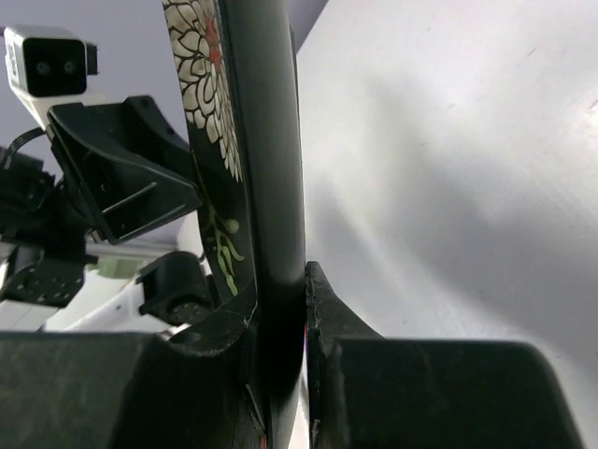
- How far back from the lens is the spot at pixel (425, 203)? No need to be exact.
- 33 cm.
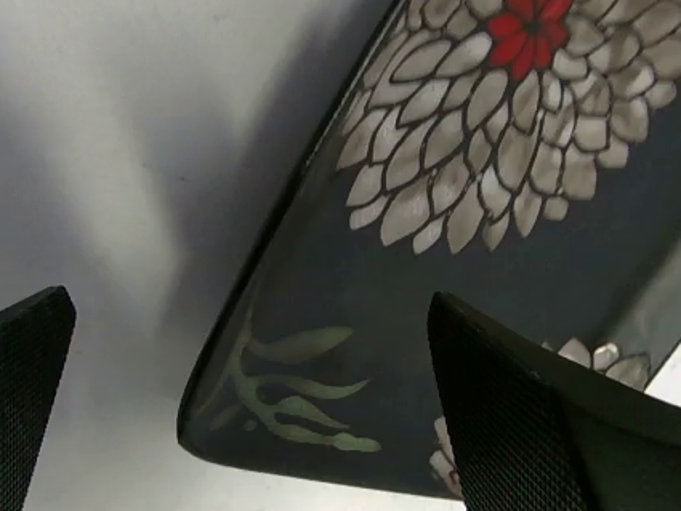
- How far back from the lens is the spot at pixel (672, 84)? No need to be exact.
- 20 cm.
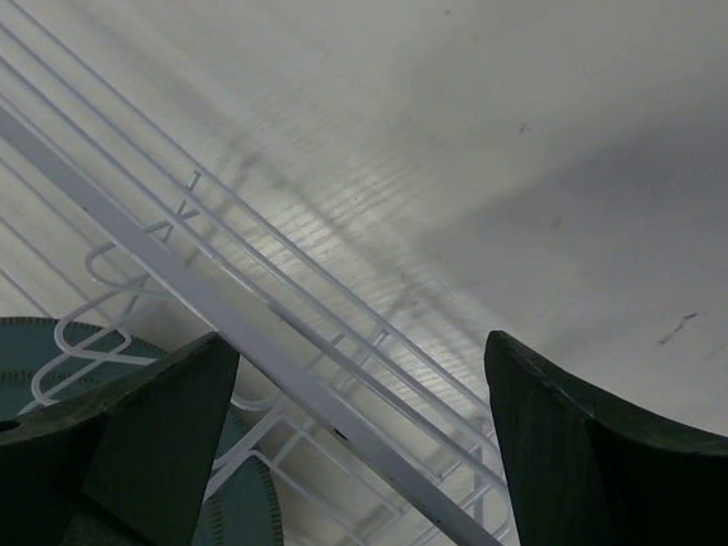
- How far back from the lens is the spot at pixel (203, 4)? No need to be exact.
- 23 cm.
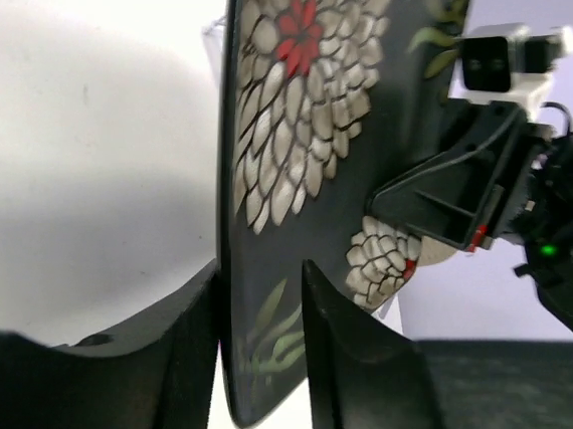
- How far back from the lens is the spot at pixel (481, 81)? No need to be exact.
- 28 cm.
